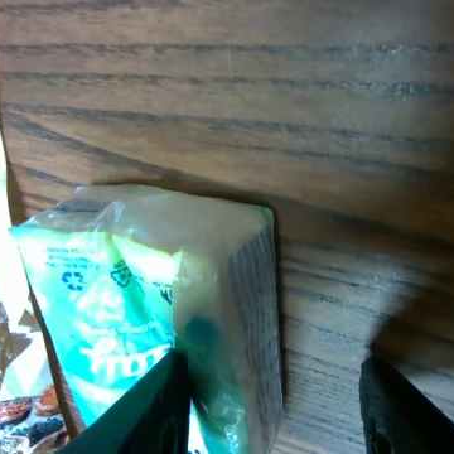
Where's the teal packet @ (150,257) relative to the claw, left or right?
Left.

